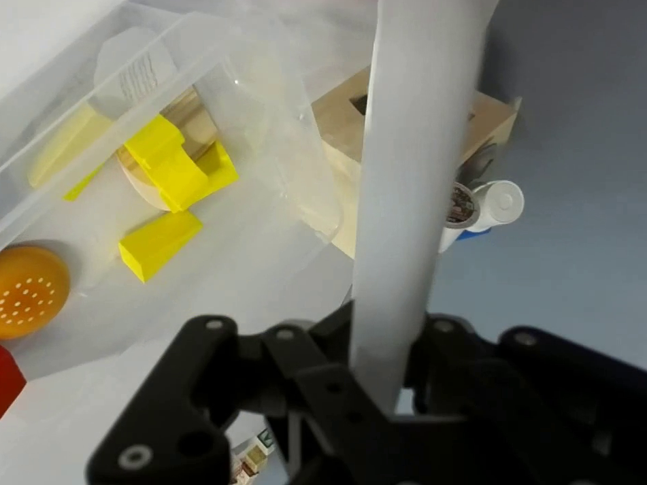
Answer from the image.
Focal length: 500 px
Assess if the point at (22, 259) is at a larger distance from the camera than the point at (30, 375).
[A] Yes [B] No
B

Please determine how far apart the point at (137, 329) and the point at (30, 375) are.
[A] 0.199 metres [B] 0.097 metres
B

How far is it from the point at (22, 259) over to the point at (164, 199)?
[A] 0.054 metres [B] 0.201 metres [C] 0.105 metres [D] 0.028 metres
C

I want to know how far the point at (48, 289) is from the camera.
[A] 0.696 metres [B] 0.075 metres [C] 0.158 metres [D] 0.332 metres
D

